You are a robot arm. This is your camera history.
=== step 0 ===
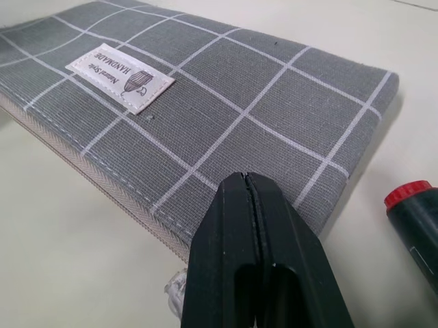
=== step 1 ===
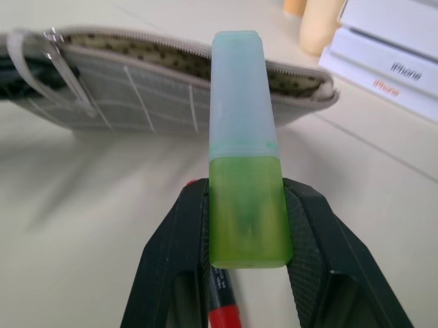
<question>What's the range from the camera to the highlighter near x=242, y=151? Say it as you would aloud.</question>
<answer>nine centimetres</answer>
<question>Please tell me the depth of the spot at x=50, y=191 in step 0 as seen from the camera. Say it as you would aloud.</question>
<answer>twelve centimetres</answer>
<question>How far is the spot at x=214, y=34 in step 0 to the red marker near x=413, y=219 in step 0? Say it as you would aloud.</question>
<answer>thirteen centimetres</answer>
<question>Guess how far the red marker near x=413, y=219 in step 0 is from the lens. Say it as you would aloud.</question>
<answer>nine centimetres</answer>
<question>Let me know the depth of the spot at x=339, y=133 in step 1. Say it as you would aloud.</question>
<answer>twenty-seven centimetres</answer>
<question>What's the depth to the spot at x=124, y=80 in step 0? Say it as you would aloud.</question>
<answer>thirteen centimetres</answer>
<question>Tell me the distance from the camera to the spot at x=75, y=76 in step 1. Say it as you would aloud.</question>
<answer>sixteen centimetres</answer>
